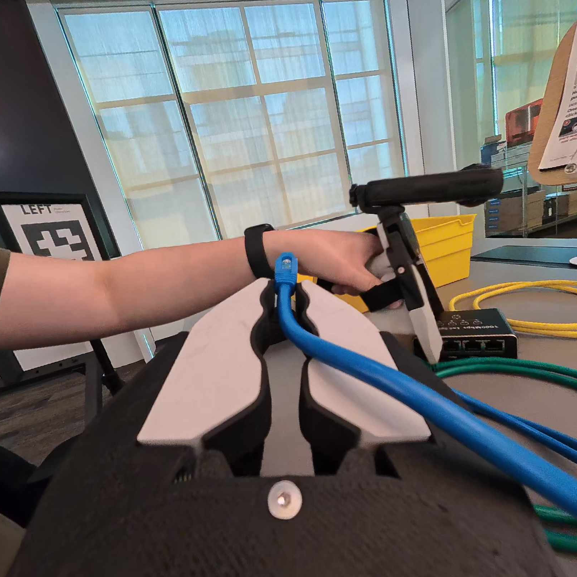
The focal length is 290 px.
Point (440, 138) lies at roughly 312.5 centimeters from the camera.
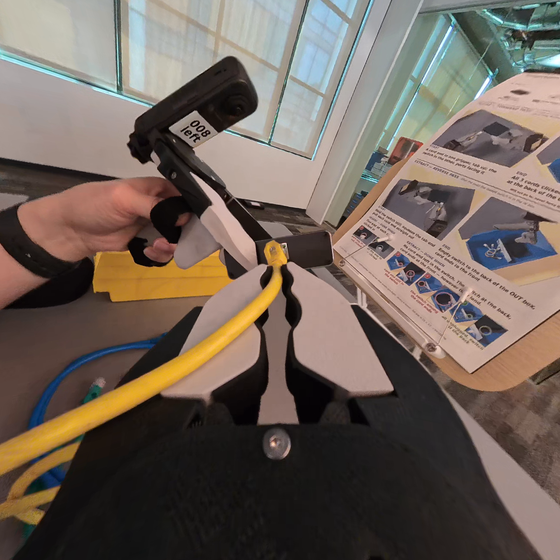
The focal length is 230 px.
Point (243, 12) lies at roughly 213.8 centimeters from the camera.
